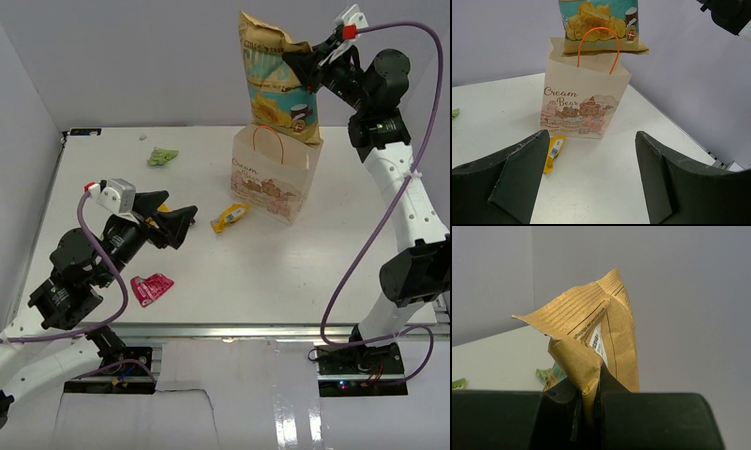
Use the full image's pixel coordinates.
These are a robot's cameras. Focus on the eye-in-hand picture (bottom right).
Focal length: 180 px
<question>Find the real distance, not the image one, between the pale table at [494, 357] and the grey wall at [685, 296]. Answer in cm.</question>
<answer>approx. 71.4 centimetres</answer>
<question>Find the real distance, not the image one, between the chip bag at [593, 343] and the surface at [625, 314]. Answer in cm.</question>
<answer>approx. 5.4 centimetres</answer>
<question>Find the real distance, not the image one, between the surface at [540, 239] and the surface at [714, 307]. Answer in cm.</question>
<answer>approx. 66.6 centimetres</answer>
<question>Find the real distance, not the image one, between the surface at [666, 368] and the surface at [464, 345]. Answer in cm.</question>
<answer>approx. 78.7 centimetres</answer>
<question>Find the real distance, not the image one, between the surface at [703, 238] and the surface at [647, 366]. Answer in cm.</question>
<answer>approx. 33.8 centimetres</answer>
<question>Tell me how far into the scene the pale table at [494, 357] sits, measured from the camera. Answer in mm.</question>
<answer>approx. 726 millimetres</answer>
